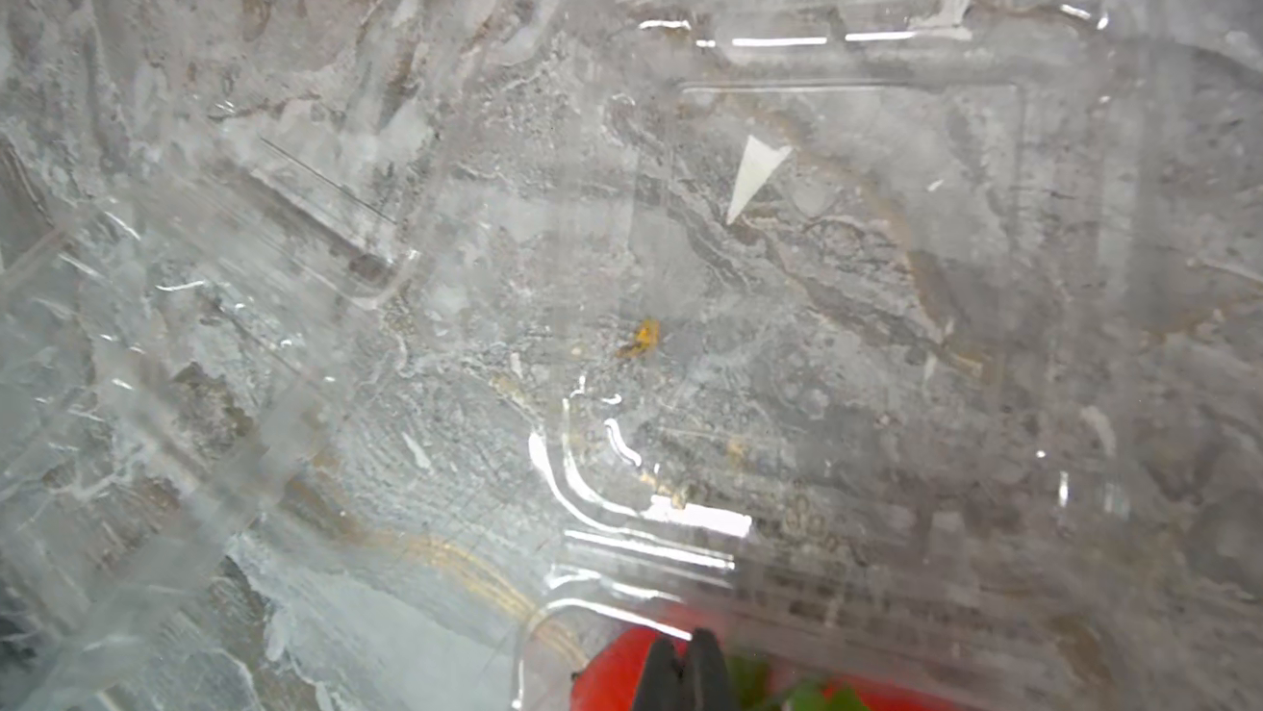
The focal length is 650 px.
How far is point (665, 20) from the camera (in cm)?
15.5
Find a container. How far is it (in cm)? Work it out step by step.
Position in the image: (823, 458)
Opposite edges: (554, 406), (1114, 431)
Span in pixels = sqrt((1114 - 554)^2 + (431 - 406)^2) = 561 px
Actual span: about 11.9 cm
Distance from the camera = focal length * actual span / span in pixels = 650 * 11.9 / 561 = 13.8 cm
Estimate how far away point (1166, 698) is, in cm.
11.6
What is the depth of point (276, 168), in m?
0.20
